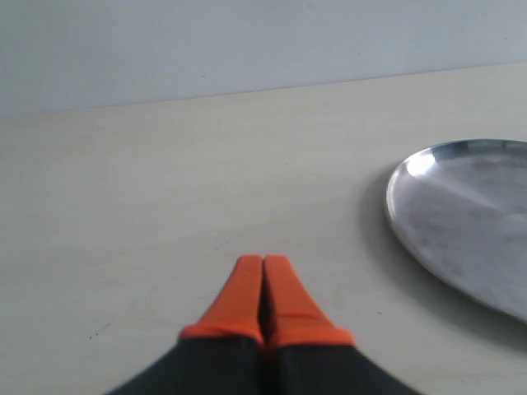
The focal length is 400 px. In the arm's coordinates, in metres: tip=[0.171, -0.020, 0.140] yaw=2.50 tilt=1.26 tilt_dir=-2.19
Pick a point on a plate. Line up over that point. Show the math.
Plate: at (461, 214)
Where the gripper would land: below the picture
Offset right in the picture: about 0.174 m
Offset up in the picture: about 0.210 m
Picture right, in the arm's axes = (cos(yaw), sin(yaw)) = (cos(2.50), sin(2.50)) = (-0.801, 0.598)
Picture up, in the arm's axes = (-sin(yaw), cos(yaw)) = (-0.598, -0.801)
Move = offset right * picture right + offset up * picture up = 0.174 * (-0.801, 0.598) + 0.210 * (-0.598, -0.801) = (-0.265, -0.064) m
New position = tip + move = (0.171, -0.020) + (-0.265, -0.064) = (-0.094, -0.084) m
Distance to move = sqrt((-0.265)^2 + (-0.064)^2) = 0.273 m
Lined up to begin with (within 0.02 m)? 0.273 >= 0.02, so no
